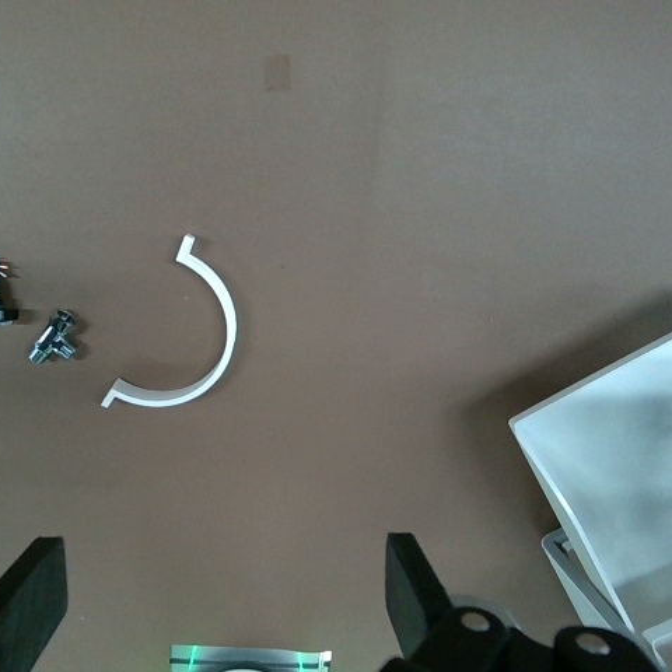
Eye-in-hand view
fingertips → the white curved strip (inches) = 16.4
